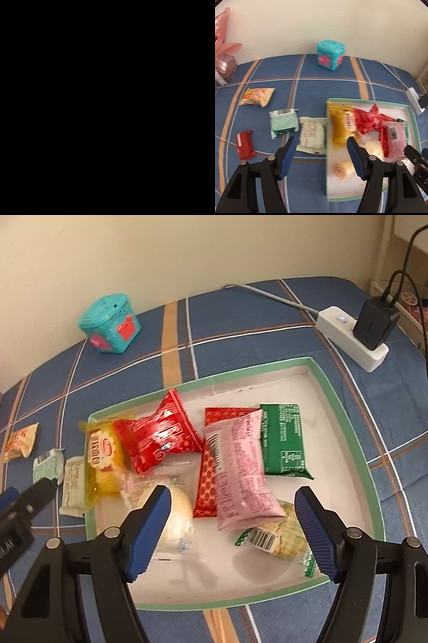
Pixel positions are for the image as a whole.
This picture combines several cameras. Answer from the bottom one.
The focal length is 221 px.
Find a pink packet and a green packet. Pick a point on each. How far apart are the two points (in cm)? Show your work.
Pink packet: at (239, 468), depth ≈ 16.8 cm
Green packet: at (283, 439), depth ≈ 20.3 cm
Offset across the image ≈ 4.7 cm
Depth offset = 20.3 − 16.8 = 3.5 cm
Distance = √(offset across the image² + depth offset²) = √(4.7² + 3.5²) = 5.9 cm
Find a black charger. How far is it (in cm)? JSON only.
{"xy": [356, 335], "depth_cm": 24.5}
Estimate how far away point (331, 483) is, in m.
0.20
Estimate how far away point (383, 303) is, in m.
0.19
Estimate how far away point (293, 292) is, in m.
0.35
